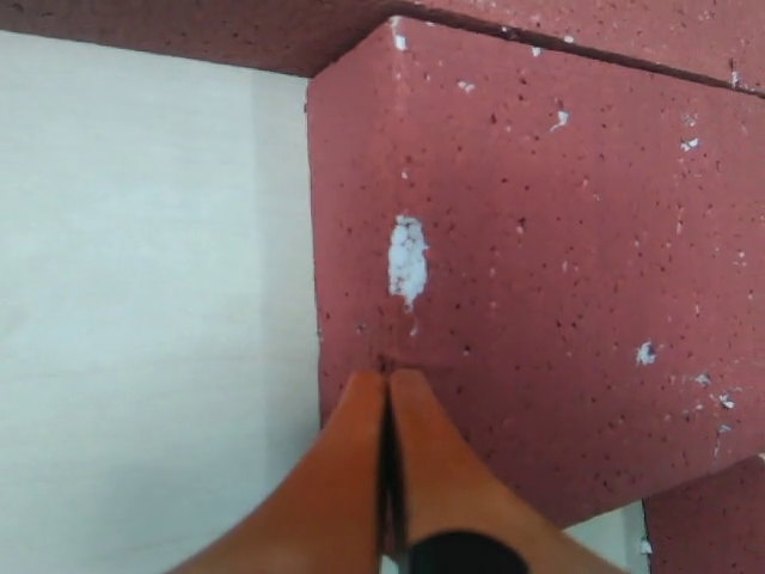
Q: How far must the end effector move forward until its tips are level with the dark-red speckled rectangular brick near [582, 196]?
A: 39 mm
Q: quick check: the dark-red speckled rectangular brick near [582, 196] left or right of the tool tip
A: right
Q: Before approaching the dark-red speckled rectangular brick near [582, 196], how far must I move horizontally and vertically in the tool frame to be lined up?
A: right 48 mm; up 36 mm
